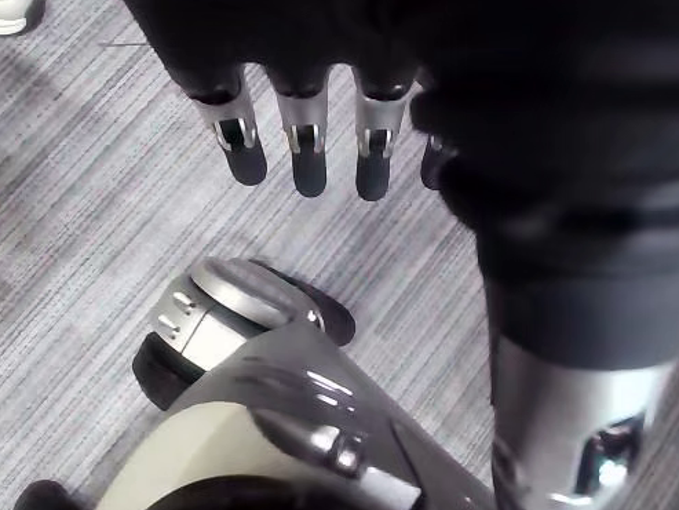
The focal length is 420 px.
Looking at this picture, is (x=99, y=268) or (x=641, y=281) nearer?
(x=641, y=281)

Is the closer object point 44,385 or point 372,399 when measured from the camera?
point 372,399

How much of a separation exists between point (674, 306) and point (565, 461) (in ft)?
0.138

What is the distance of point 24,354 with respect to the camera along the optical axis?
1.715 feet

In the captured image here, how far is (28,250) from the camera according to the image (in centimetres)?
53.5

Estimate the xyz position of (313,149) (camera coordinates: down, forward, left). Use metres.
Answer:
(-0.042, 0.173, 0.010)

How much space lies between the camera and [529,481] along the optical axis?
9.2 centimetres

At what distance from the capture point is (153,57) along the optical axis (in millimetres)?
578

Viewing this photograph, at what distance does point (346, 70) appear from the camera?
615 mm

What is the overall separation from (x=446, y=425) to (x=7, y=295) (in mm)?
601

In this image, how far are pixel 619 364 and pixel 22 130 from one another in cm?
66.9

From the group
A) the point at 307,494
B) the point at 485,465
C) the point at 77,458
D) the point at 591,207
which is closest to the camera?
the point at 591,207

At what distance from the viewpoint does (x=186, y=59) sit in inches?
4.00

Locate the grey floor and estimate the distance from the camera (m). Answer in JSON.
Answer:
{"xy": [44, 222], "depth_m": 0.540}

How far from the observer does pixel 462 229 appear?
24.34 inches

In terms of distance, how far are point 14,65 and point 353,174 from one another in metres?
0.439

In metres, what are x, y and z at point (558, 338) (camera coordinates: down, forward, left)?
(0.015, 0.073, -0.040)

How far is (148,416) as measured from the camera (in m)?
0.535
